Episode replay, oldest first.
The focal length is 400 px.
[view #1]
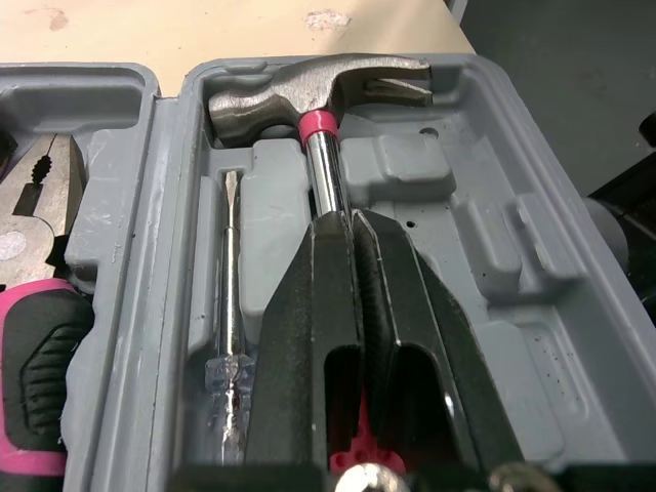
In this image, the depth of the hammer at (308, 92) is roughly 5.4 in.
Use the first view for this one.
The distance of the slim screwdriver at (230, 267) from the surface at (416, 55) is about 4.3 in.
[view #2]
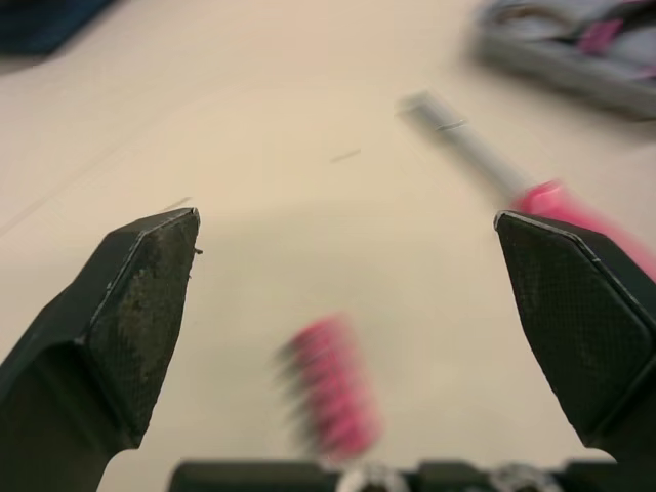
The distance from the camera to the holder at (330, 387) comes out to 5.7 in.
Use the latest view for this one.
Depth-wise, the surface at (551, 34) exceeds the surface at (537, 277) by 6.9 in.
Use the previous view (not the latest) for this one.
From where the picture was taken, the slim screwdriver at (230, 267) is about 4.1 in away.
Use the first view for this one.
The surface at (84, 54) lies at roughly 8.1 in from the camera.
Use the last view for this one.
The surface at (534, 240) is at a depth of 3.2 in.
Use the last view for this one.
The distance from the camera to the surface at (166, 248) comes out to 3.1 in.
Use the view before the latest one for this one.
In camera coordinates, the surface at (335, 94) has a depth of 5.5 in.
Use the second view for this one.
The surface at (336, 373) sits 5.9 in from the camera.
